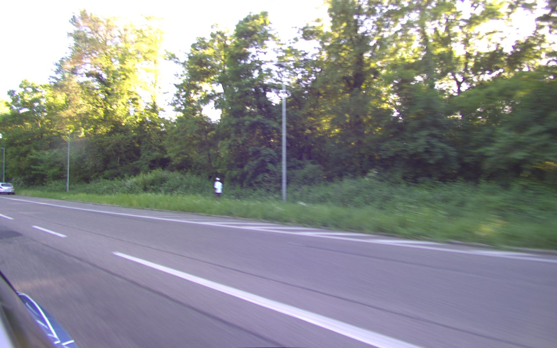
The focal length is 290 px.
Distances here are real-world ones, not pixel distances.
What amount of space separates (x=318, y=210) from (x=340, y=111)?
1168 cm

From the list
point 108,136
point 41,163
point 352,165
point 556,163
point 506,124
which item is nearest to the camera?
point 556,163

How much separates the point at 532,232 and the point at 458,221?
1564 mm

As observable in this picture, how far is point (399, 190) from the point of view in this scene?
1394 cm

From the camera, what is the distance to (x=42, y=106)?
4917 cm

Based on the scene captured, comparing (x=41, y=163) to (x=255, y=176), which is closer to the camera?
(x=255, y=176)

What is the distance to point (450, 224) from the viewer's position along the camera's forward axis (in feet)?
27.9

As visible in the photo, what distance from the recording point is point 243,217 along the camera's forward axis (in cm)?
1234

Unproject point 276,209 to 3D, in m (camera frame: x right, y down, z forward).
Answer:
(0.10, 1.45, 11.92)

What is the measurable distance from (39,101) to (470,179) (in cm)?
6227

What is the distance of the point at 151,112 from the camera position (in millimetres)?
36796

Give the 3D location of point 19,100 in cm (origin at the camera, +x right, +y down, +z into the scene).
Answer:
(-4500, -1247, 5115)

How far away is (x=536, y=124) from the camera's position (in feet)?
37.4

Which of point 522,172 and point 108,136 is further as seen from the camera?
point 108,136

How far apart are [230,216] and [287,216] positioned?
2.84m

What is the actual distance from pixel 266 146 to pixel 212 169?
9.02m

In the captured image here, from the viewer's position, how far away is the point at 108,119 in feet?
126

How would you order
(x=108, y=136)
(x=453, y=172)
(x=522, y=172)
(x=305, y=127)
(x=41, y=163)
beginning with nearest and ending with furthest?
(x=522, y=172) → (x=453, y=172) → (x=305, y=127) → (x=108, y=136) → (x=41, y=163)

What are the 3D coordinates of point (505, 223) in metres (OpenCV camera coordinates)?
(6.29, 1.34, 7.87)

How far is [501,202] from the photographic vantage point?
37.1 feet

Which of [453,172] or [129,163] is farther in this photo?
[129,163]

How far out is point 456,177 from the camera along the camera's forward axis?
611 inches

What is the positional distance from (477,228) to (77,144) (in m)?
40.1
